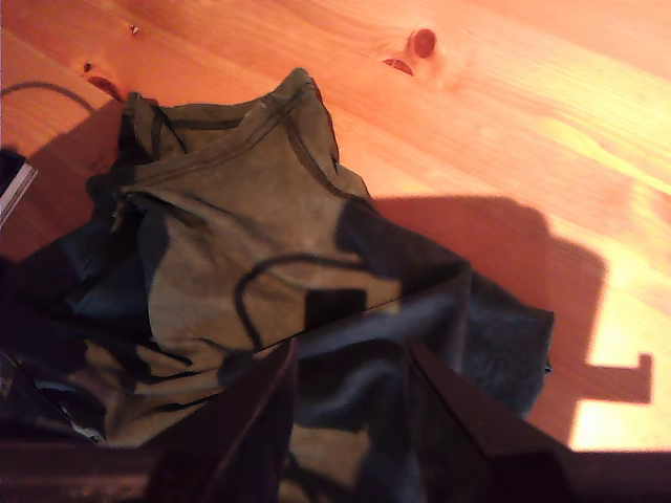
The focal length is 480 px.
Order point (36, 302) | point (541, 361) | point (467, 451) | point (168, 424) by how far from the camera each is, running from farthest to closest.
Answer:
point (36, 302), point (168, 424), point (541, 361), point (467, 451)

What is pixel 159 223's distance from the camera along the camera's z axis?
0.253m

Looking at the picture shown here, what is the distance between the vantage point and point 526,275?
220mm

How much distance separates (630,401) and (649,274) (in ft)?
0.180

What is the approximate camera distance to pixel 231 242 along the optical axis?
0.251 m

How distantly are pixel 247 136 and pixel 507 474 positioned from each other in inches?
8.89

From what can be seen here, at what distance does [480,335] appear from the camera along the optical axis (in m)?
0.210

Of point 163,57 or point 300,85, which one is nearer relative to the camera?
point 300,85

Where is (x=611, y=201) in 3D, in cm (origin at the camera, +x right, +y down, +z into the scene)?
(12.1, -2.2, 21.5)

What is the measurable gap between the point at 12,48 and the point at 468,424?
1.329 feet

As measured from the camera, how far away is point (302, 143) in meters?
0.252

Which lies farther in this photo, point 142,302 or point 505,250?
point 142,302

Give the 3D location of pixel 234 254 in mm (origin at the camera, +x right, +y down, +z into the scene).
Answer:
(-56, 1, 250)

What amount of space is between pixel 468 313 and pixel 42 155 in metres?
0.289

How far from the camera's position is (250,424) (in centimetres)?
8.6

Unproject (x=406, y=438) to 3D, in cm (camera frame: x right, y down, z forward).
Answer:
(2.8, 8.3, 21.1)

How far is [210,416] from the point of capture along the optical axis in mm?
88

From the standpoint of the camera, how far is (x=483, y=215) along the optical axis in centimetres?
23.0

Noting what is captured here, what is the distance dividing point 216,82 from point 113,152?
0.079 m

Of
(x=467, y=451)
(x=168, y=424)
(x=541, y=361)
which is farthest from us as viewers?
(x=168, y=424)

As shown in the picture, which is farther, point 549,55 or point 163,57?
point 163,57

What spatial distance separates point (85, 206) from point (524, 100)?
26.1cm

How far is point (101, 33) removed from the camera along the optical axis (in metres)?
0.320
